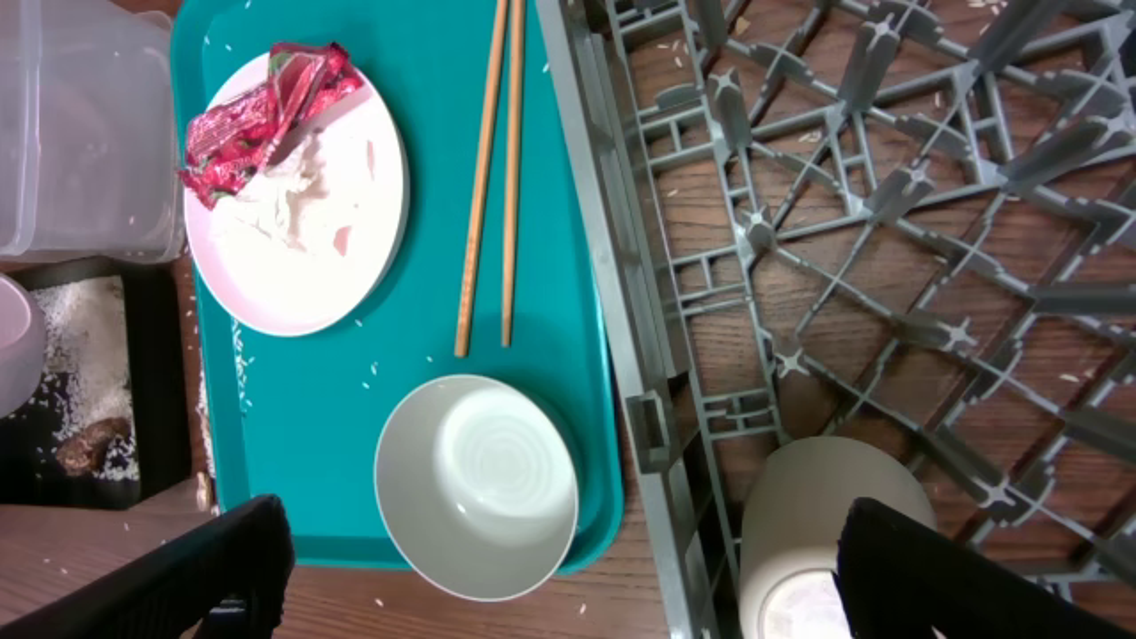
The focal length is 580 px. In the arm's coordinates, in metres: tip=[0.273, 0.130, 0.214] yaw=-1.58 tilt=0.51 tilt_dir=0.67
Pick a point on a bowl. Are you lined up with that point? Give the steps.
Bowl: pixel (474, 473)
Spot straight below the gripper: (700, 373)
Error right in the image ≈ -0.132 m
Error up in the image ≈ -0.067 m
Image right, in the arm's axes = (cos(yaw), sin(yaw)) = (cos(-1.58), sin(-1.58)) = (-0.009, -1.000)
Image up, in the arm's axes = (-sin(yaw), cos(yaw)) = (1.000, -0.009)
Move = error right × image right + error up × image up = -0.132 × (-0.009, -1.000) + (-0.067) × (1.000, -0.009) = (-0.066, 0.133) m
New position = tip + move = (0.273, 0.130) + (-0.066, 0.133) = (0.207, 0.263) m
Length of the move = √((-0.066)² + 0.133²) = 0.148 m
Lined up (within 0.02 m)? 0.148 ≥ 0.02, so no
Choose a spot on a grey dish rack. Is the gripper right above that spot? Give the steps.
Grey dish rack: pixel (1083, 134)
Spot straight below the gripper: (700, 373)
Error right in the image ≈ 0.123 m
Error up in the image ≈ 0.089 m
Image right, in the arm's axes = (cos(yaw), sin(yaw)) = (cos(-1.58), sin(-1.58)) = (-0.009, -1.000)
Image up, in the arm's axes = (-sin(yaw), cos(yaw)) = (1.000, -0.009)
Move = error right × image right + error up × image up = 0.123 × (-0.009, -1.000) + 0.089 × (1.000, -0.009) = (0.088, -0.124) m
New position = tip + move = (0.273, 0.130) + (0.088, -0.124) = (0.361, 0.006) m
Length of the move = √(0.088² + (-0.124)²) = 0.152 m
Lined up (within 0.02 m)? 0.152 ≥ 0.02, so no
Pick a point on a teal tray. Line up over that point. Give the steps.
Teal tray: pixel (297, 428)
Spot straight below the gripper: (700, 373)
Error right in the image ≈ -0.277 m
Error up in the image ≈ -0.055 m
Image right, in the arm's axes = (cos(yaw), sin(yaw)) = (cos(-1.58), sin(-1.58)) = (-0.009, -1.000)
Image up, in the arm's axes = (-sin(yaw), cos(yaw)) = (1.000, -0.009)
Move = error right × image right + error up × image up = -0.277 × (-0.009, -1.000) + (-0.055) × (1.000, -0.009) = (-0.053, 0.277) m
New position = tip + move = (0.273, 0.130) + (-0.053, 0.277) = (0.220, 0.407) m
Length of the move = √((-0.053)² + 0.277²) = 0.282 m
Lined up before the move (within 0.02 m)? 0.282 ≥ 0.02, so no
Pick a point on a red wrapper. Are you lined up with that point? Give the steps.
Red wrapper: pixel (235, 135)
Spot straight below the gripper: (700, 373)
Error right in the image ≈ -0.288 m
Error up in the image ≈ 0.139 m
Image right, in the arm's axes = (cos(yaw), sin(yaw)) = (cos(-1.58), sin(-1.58)) = (-0.009, -1.000)
Image up, in the arm's axes = (-sin(yaw), cos(yaw)) = (1.000, -0.009)
Move = error right × image right + error up × image up = -0.288 × (-0.009, -1.000) + 0.139 × (1.000, -0.009) = (0.142, 0.287) m
New position = tip + move = (0.273, 0.130) + (0.142, 0.287) = (0.415, 0.417) m
Length of the move = √(0.142² + 0.287²) = 0.320 m
Lined up (within 0.02 m)? 0.320 ≥ 0.02, so no
